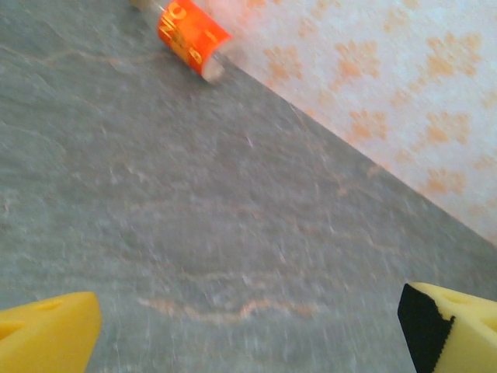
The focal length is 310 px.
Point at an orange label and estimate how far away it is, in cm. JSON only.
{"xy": [190, 33], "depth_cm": 33.7}
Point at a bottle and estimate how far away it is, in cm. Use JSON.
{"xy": [204, 46], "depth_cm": 33.5}
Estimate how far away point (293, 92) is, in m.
0.426
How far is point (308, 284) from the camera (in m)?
0.324
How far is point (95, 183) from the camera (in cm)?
28.1
